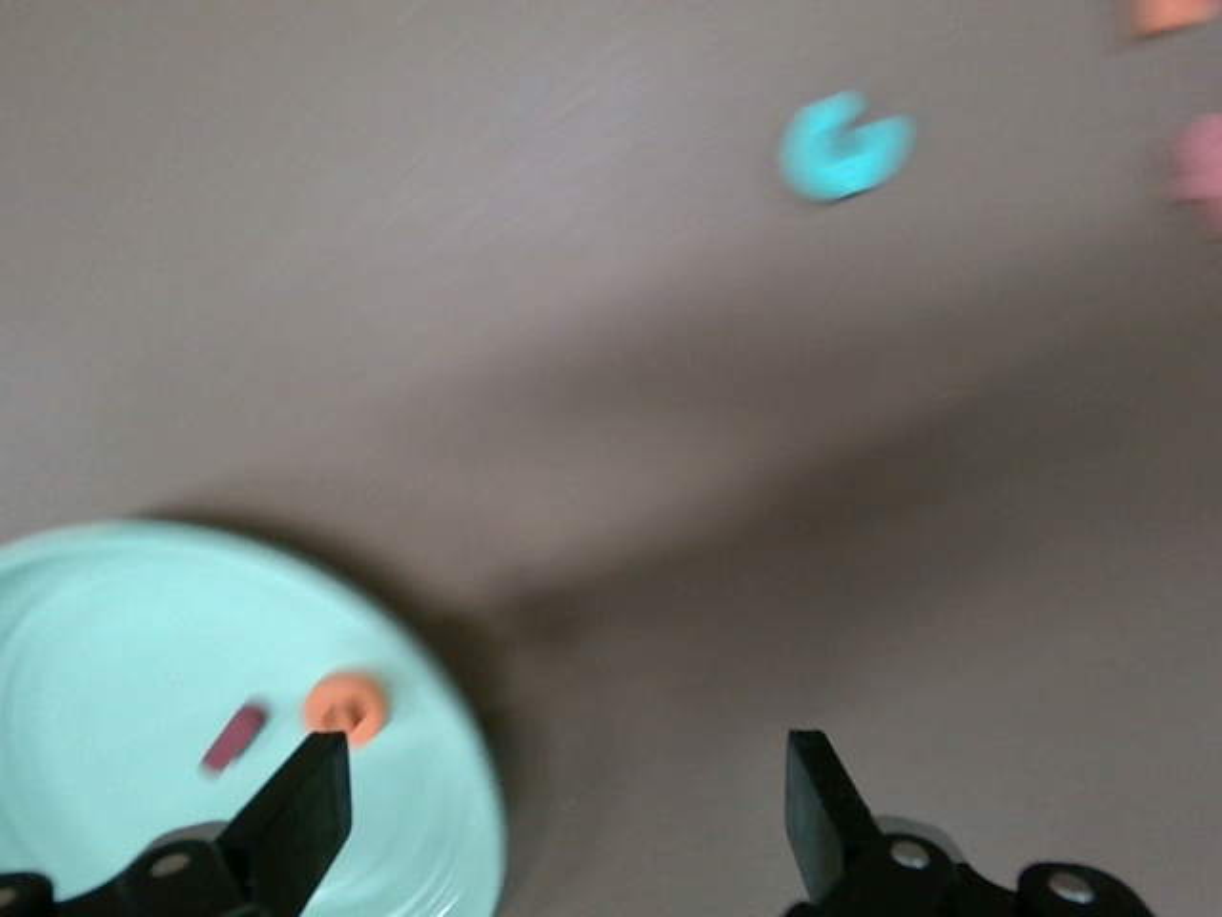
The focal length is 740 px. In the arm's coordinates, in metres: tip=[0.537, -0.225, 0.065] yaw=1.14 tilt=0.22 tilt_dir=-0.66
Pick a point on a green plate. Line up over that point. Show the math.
Green plate: at (115, 631)
Spot straight below the gripper: (594, 597)
Error right in the picture ≈ -0.154 m
Error up in the picture ≈ -0.008 m
Picture right, in the arm's axes = (cos(yaw), sin(yaw)) = (cos(1.14), sin(1.14)) = (0.418, 0.909)
Picture up, in the arm's axes = (-sin(yaw), cos(yaw)) = (-0.909, 0.418)
Move = error right × picture right + error up × picture up = -0.154 × (0.418, 0.909) + (-0.008) × (-0.909, 0.418) = (-0.057, -0.143) m
Goal = tip + move = (0.537, -0.225) + (-0.057, -0.143) = (0.480, -0.368) m
Length of the move = √((-0.057)² + (-0.143)²) = 0.154 m
Lined up before the move (within 0.02 m)? 0.154 ≥ 0.02, so no
